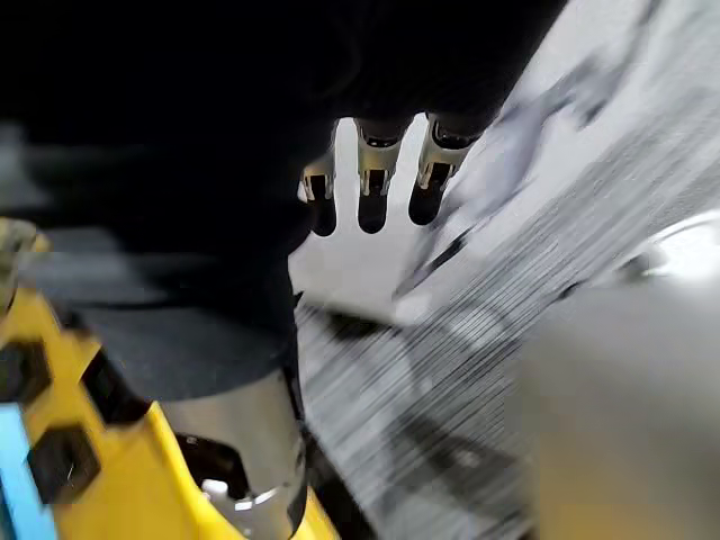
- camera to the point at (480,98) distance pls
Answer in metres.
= 0.064
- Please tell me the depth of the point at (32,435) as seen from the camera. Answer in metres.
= 0.518
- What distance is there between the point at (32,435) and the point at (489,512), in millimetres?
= 706
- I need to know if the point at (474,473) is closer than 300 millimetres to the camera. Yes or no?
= No.
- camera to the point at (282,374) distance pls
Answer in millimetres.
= 71
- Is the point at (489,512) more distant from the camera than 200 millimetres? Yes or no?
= Yes.
